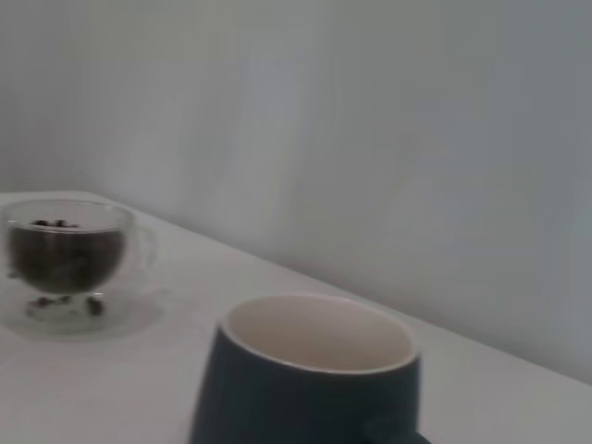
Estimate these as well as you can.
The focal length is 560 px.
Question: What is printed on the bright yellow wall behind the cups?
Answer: The wall is pale grey-white, and plain.

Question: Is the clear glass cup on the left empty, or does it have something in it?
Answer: It has dark contents in it.

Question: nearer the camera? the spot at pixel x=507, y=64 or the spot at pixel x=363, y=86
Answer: the spot at pixel x=507, y=64

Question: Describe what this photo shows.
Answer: A dark cup with a pale inside stands on a white surface in the foreground. Further back on the left is a clear glass cup holding something dark. Behind them is a plain, pale wall.

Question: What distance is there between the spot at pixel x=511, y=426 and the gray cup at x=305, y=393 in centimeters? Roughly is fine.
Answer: 17 centimeters

